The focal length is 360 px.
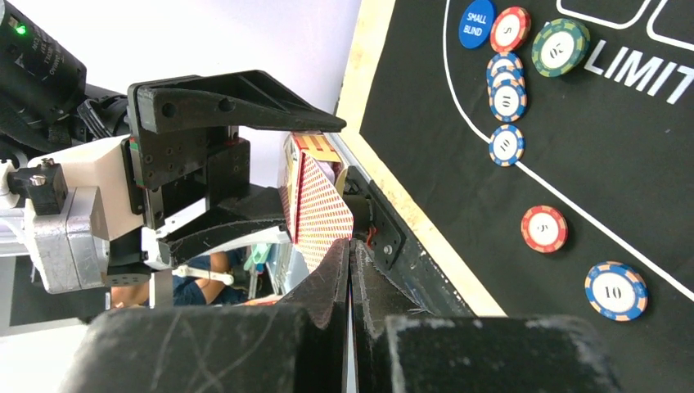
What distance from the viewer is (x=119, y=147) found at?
7.82 inches

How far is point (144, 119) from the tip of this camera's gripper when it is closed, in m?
0.132

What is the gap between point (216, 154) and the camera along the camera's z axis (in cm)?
25.1

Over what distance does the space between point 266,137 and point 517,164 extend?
0.587 metres

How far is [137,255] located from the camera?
47.4cm

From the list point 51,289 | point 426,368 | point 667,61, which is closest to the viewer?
point 426,368

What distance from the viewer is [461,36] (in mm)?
388

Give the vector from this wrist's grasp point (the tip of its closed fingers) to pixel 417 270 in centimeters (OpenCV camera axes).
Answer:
(8.8, 6.7, 33.1)

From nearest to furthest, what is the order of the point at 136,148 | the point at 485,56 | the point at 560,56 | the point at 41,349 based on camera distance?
the point at 136,148 → the point at 560,56 → the point at 485,56 → the point at 41,349

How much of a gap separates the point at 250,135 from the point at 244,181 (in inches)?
20.46

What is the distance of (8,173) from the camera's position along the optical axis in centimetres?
15.8

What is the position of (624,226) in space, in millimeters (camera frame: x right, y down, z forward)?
(197, 18, 256)

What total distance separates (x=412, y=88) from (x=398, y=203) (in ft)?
0.531

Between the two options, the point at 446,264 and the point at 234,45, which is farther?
the point at 234,45

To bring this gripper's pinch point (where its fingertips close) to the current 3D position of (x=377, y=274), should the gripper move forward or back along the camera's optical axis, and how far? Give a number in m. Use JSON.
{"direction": "back", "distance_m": 0.048}

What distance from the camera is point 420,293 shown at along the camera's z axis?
476mm

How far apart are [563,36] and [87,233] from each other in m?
0.337

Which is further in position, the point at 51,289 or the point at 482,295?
the point at 482,295

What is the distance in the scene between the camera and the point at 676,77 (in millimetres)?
227

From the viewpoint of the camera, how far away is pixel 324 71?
2.360 feet

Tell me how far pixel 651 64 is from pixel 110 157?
13.60 inches

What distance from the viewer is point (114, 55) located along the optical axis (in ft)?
1.878

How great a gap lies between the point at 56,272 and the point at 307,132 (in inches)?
5.90

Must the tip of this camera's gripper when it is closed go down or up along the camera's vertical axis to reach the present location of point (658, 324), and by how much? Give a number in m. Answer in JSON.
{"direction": "down", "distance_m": 0.058}

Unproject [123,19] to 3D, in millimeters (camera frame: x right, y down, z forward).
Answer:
(-358, -284, 547)

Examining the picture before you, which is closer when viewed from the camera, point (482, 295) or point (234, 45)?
point (482, 295)

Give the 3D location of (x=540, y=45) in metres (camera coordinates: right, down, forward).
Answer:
(0.154, -0.128, 0.290)
